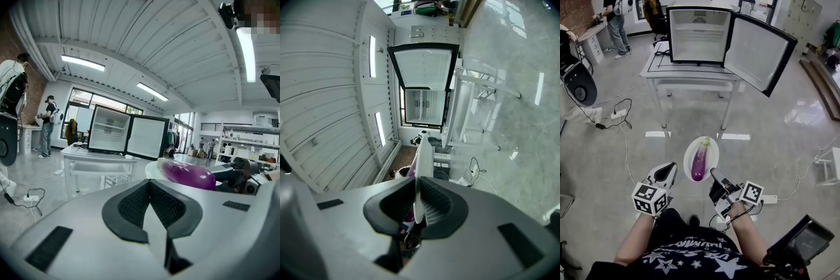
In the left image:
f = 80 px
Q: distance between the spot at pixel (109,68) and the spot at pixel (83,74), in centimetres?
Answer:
128 centimetres
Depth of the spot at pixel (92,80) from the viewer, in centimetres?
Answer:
277 centimetres
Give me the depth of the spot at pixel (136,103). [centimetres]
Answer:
409 centimetres
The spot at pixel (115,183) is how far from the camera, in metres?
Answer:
1.59 metres
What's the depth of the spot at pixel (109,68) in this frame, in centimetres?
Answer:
202 centimetres
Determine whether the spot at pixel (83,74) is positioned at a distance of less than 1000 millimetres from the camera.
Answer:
nope
